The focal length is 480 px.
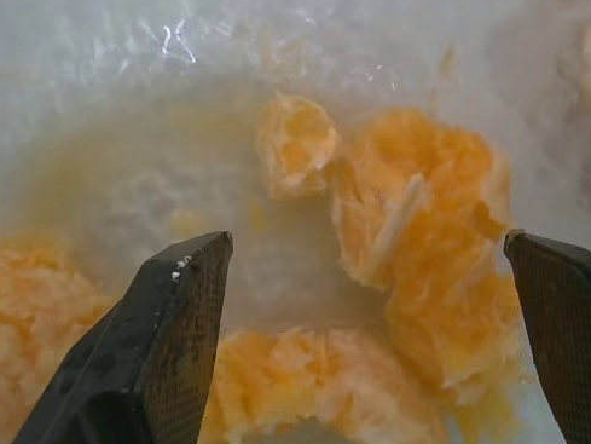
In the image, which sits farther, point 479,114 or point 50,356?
point 479,114

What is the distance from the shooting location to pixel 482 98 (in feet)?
0.44

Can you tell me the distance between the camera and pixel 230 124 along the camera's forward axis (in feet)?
0.39

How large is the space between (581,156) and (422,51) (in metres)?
0.06

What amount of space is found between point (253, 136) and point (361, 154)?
28 mm

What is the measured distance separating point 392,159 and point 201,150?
48 mm

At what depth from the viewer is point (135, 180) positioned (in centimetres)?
12.5

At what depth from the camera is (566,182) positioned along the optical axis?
13.7cm

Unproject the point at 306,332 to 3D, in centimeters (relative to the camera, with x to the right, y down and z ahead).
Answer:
(0.3, 2.6, 11.5)

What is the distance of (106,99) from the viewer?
0.12m

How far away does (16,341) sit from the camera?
0.344 ft

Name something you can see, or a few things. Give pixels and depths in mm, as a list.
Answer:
- orange segments [422,246]: 109 mm

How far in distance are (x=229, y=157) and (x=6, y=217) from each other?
0.05 metres

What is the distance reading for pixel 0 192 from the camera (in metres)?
0.12

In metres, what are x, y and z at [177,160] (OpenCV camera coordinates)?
(-0.030, -0.016, 0.124)

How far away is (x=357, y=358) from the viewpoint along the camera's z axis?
0.371 ft

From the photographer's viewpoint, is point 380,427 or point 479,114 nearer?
point 380,427
